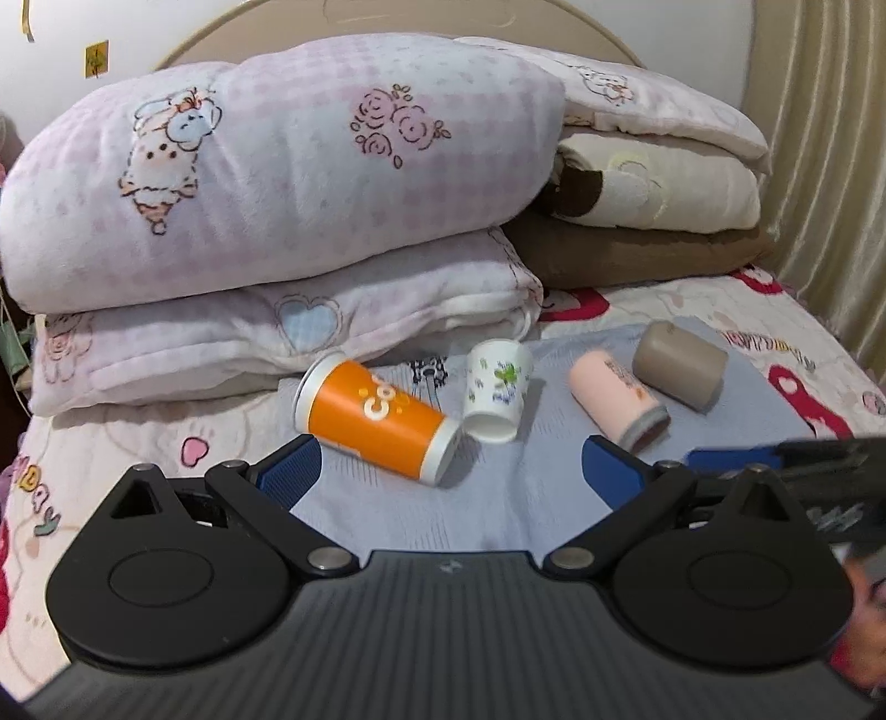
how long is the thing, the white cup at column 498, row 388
Probably 0.10 m.
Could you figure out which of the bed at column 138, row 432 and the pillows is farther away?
The bed is further.
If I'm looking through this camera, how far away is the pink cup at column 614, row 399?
Close to 0.38 m.
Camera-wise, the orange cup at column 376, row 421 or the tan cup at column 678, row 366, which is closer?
The orange cup is nearer.
